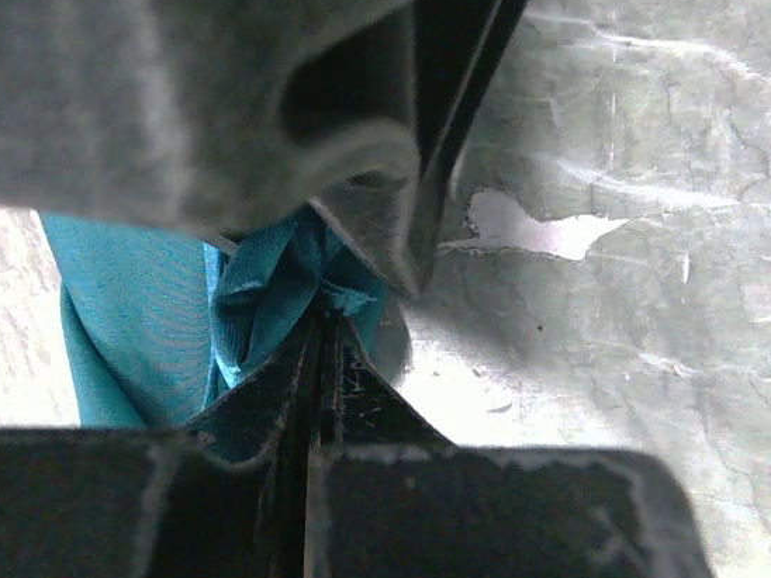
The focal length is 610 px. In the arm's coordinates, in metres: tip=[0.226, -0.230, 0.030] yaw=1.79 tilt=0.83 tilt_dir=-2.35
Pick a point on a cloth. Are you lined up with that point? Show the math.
Cloth: at (177, 312)
Where the gripper would land if lowered straight down: (368, 304)
Offset right in the picture ≈ -0.064 m
Offset up in the picture ≈ -0.011 m
Picture right, in the arm's axes = (cos(yaw), sin(yaw)) = (cos(1.79), sin(1.79)) = (-0.217, 0.976)
Picture up, in the arm's axes = (-sin(yaw), cos(yaw)) = (-0.976, -0.217)
Move = offset right * picture right + offset up * picture up = -0.064 * (-0.217, 0.976) + (-0.011) * (-0.976, -0.217) = (0.025, -0.060) m
New position = tip + move = (0.226, -0.230) + (0.025, -0.060) = (0.251, -0.290) m
Length of the move = sqrt(0.025^2 + (-0.060)^2) = 0.065 m
Lined up (within 0.02 m)? 0.065 >= 0.02, so no
